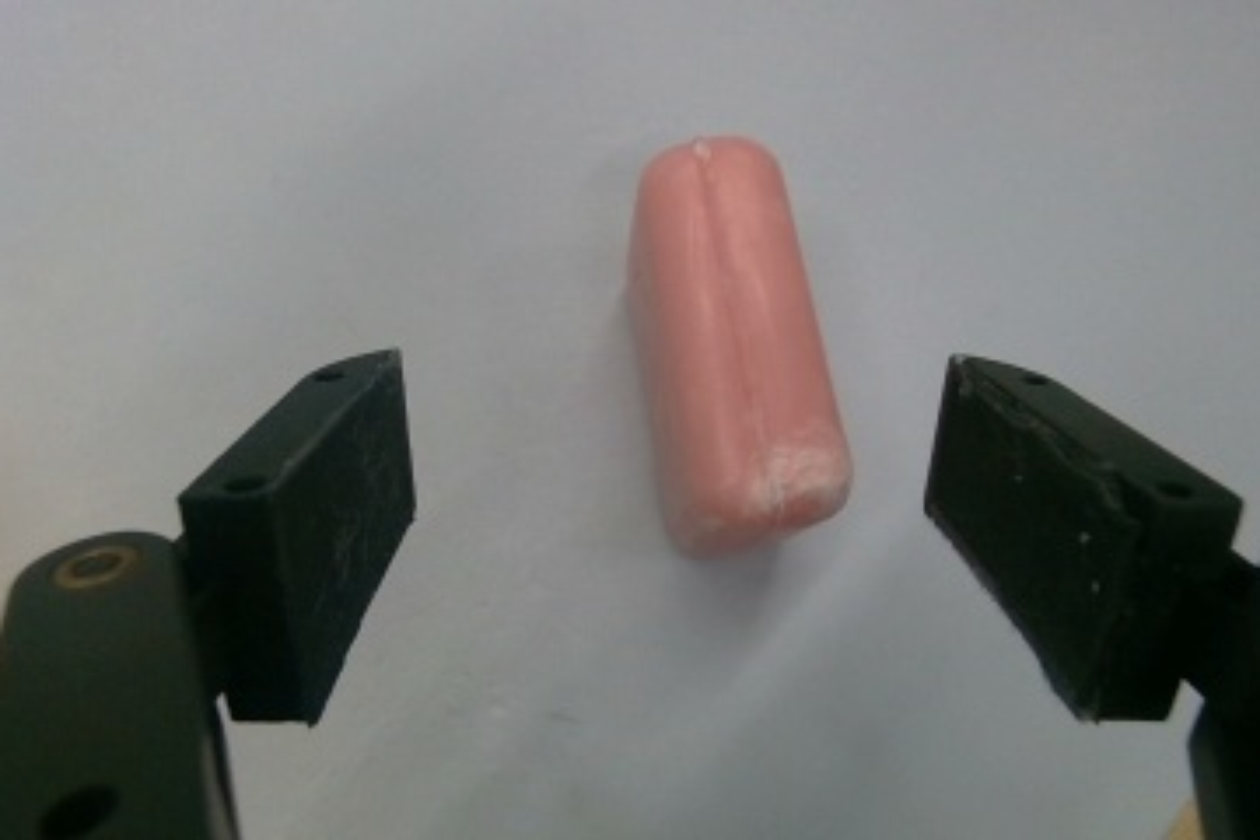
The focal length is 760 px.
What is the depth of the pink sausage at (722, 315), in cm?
14.7
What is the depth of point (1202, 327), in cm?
20.2
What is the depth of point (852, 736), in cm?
16.9
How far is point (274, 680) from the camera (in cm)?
7.6
